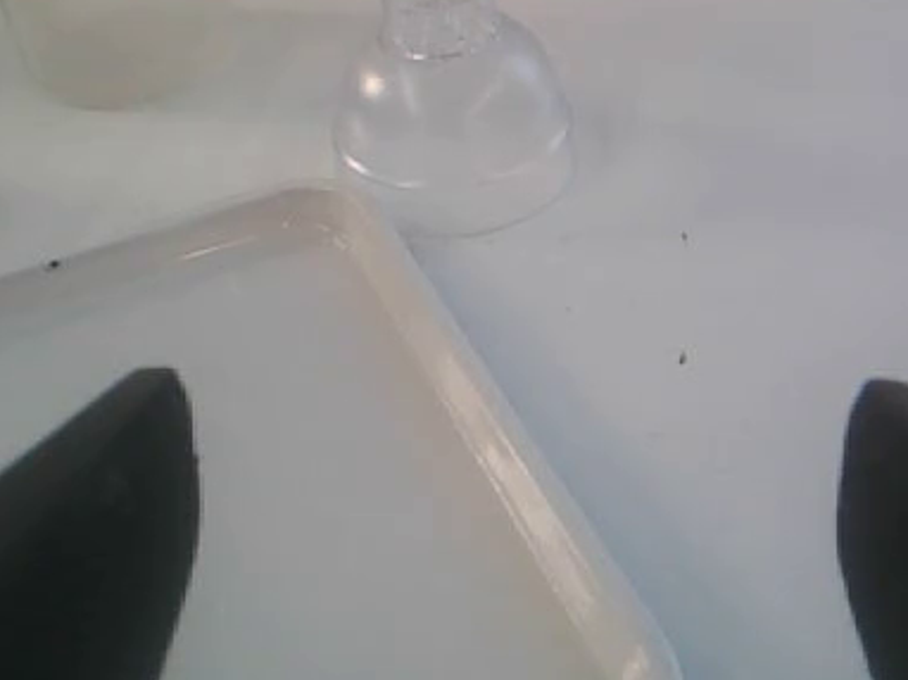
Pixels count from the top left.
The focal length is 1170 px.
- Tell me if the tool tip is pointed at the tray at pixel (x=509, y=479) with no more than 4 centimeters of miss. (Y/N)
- N
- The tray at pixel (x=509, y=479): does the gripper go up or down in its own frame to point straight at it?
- Go down.
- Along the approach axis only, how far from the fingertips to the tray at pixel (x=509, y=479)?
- I'd say 16.1 centimeters.
